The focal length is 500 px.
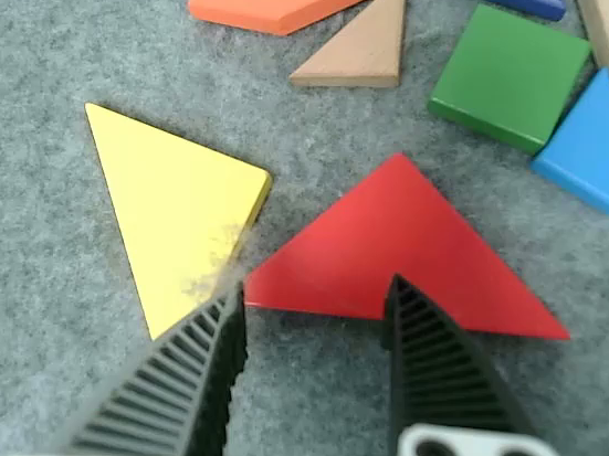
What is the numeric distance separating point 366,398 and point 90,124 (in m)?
0.11

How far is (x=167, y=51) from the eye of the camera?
155mm

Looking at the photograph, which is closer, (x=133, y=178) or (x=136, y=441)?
(x=136, y=441)

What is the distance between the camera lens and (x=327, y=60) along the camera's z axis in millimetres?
145

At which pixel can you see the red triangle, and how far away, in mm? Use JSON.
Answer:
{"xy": [399, 250], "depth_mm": 132}

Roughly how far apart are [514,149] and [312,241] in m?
0.06

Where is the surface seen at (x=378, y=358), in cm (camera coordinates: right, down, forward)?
(1.9, 3.4, 13.4)

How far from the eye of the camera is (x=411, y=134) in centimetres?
14.6

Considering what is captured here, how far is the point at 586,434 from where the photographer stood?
0.13 metres

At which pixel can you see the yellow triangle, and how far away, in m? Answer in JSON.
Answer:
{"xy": [176, 209], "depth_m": 0.138}

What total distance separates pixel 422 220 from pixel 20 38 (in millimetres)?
137

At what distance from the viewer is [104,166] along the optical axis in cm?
14.2

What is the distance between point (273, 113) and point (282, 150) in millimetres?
12

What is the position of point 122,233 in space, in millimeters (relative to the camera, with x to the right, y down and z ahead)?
(-50, 2, 137)

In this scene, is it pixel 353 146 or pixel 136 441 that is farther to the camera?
pixel 353 146

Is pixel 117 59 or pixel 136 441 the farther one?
pixel 117 59

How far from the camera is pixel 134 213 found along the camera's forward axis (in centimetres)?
13.8

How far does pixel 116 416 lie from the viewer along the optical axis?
0.08 meters

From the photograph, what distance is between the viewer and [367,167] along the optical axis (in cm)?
14.5
